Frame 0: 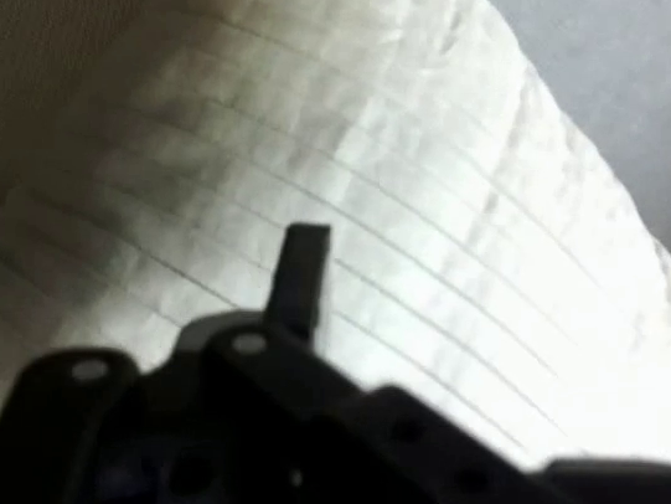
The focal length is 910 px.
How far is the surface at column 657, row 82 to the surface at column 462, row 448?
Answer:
The segment joining the surface at column 657, row 82 and the surface at column 462, row 448 has a length of 36.1 cm.
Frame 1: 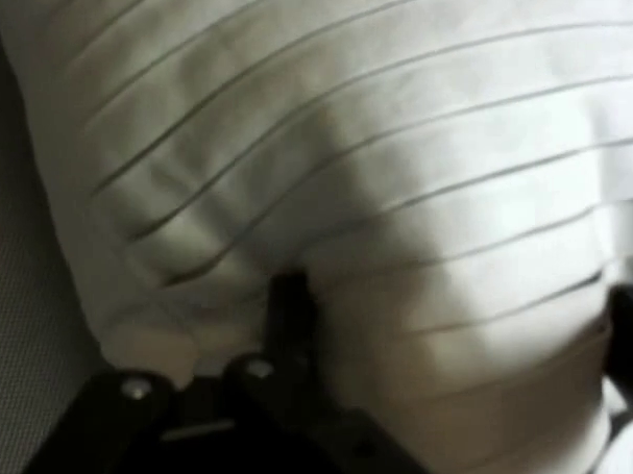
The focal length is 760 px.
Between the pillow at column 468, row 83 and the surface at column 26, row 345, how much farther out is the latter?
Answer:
Along the depth axis, the surface at column 26, row 345 lies beyond the pillow at column 468, row 83 by 7.2 cm.
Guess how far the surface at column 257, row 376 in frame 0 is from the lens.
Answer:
The surface at column 257, row 376 in frame 0 appears at a camera distance of 11.0 cm.
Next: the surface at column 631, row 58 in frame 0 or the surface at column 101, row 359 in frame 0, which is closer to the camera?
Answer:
Of the surface at column 631, row 58 in frame 0 and the surface at column 101, row 359 in frame 0, nearest the camera position is the surface at column 101, row 359 in frame 0.
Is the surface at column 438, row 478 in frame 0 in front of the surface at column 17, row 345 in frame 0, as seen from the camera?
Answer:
Yep
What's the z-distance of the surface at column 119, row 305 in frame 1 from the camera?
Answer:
The distance between the lens and the surface at column 119, row 305 in frame 1 is 16.6 cm.
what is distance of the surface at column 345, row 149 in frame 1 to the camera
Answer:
Measured from the camera, the surface at column 345, row 149 in frame 1 is 14.1 cm away.
